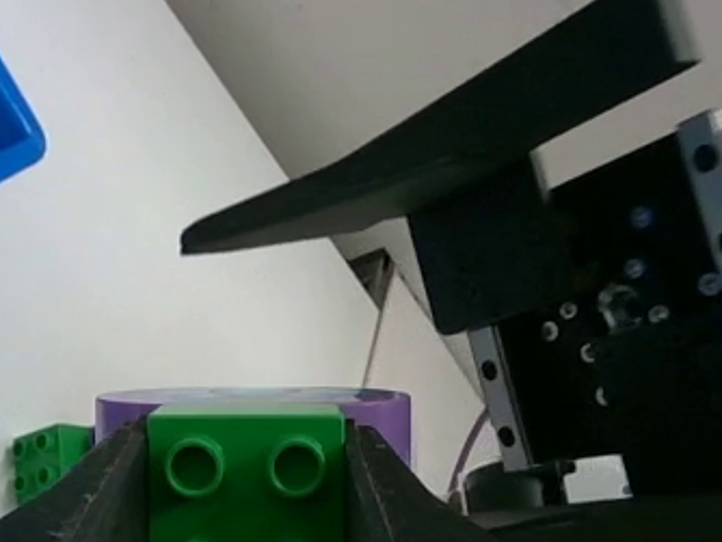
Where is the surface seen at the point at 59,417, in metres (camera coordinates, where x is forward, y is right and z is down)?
(0.419, -0.155, 0.075)

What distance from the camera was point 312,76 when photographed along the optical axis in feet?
2.415

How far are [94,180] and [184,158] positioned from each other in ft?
0.345

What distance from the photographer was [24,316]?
1.386 feet

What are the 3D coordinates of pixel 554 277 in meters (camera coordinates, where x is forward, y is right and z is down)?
(0.225, 0.050, 0.002)

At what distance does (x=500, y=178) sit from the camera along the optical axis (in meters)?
0.236

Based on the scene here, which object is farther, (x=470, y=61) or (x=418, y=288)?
(x=418, y=288)

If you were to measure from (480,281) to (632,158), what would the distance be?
0.052 meters

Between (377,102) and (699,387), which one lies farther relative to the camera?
(377,102)

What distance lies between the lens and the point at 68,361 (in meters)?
0.439

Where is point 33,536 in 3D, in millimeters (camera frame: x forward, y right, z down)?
(88, -36, 29)

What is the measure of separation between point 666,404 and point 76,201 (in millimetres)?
379

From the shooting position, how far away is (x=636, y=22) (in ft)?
0.623

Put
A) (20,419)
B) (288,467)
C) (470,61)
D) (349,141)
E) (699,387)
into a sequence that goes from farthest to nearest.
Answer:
(349,141) → (470,61) → (20,419) → (699,387) → (288,467)

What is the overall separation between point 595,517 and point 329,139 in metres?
0.608

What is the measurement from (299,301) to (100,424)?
0.519m

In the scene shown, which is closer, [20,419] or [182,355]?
[20,419]

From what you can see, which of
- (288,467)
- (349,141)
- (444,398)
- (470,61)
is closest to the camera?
(288,467)

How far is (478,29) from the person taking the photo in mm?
696

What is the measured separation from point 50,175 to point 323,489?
396mm

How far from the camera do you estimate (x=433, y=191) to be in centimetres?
22.9

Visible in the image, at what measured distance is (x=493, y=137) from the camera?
205 millimetres

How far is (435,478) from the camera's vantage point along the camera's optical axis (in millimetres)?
769
